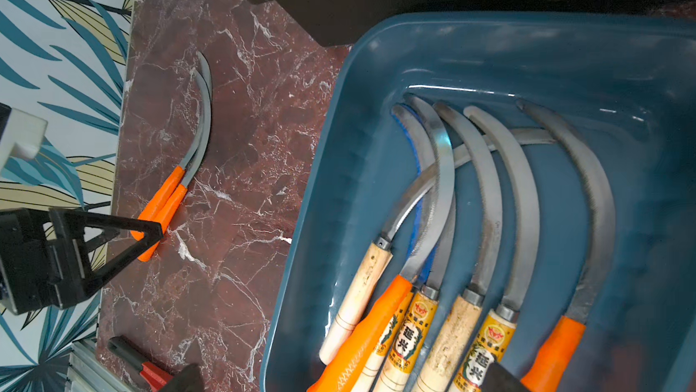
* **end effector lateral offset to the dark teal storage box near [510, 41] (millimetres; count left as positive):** -113
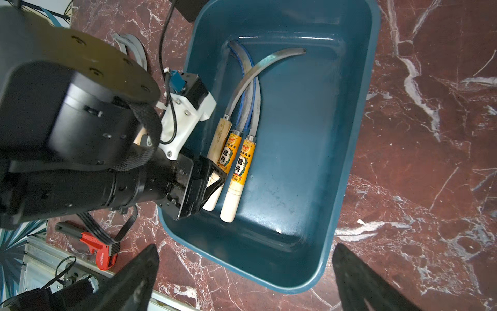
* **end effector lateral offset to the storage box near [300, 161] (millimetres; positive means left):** -87
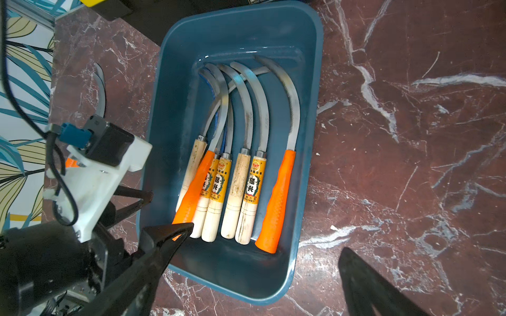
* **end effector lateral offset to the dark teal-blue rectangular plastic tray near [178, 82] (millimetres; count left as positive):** 129
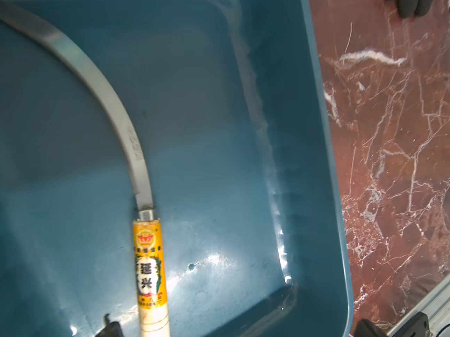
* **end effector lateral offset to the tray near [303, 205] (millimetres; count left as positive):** -64
